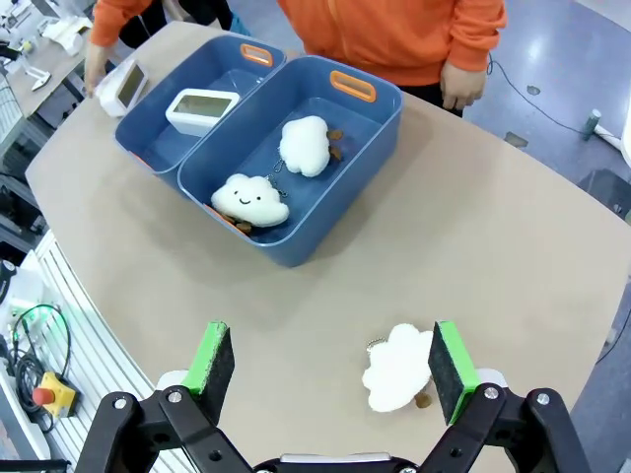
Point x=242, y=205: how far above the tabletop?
58 mm
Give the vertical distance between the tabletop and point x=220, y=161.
47 mm
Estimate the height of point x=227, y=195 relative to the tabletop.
61 mm
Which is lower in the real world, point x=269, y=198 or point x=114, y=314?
Point x=114, y=314
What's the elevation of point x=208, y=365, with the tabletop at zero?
324 mm
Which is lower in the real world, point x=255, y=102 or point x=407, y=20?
Point x=255, y=102
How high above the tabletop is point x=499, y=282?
0 mm
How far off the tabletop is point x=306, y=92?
25 mm
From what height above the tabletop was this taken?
431 mm
